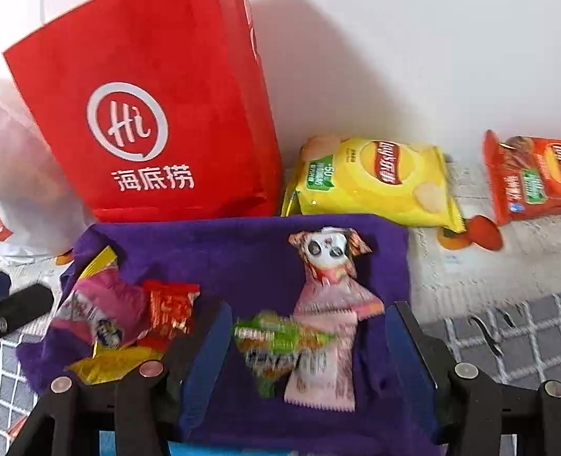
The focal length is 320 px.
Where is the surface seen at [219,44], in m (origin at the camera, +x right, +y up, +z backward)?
(-0.043, 0.123, -0.188)

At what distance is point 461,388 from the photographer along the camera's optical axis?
0.064 meters

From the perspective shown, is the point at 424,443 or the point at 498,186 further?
the point at 498,186

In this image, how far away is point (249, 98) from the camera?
0.800ft

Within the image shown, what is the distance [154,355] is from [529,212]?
1.374 feet

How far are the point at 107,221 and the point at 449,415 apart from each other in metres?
0.389

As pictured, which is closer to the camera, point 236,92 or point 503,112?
point 236,92

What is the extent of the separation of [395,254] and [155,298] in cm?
21.8

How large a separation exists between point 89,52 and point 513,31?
436 mm

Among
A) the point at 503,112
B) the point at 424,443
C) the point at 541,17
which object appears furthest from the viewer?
the point at 503,112

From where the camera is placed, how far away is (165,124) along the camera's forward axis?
0.247m

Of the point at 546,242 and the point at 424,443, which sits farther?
the point at 546,242

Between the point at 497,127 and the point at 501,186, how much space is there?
10.3cm

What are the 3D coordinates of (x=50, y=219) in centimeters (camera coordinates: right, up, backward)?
(-29.0, 1.0, -32.8)

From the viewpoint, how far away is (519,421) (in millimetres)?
53

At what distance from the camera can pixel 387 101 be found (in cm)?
34.4

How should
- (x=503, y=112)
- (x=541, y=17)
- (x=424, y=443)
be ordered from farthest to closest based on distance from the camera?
(x=503, y=112)
(x=541, y=17)
(x=424, y=443)

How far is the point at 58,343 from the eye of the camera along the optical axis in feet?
0.822

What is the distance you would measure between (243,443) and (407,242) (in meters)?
0.225

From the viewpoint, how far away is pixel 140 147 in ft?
0.882

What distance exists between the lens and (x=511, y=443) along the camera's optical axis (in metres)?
0.163

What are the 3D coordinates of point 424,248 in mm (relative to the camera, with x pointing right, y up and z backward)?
(146, -22, -305)

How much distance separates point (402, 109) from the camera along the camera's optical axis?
13.74 inches
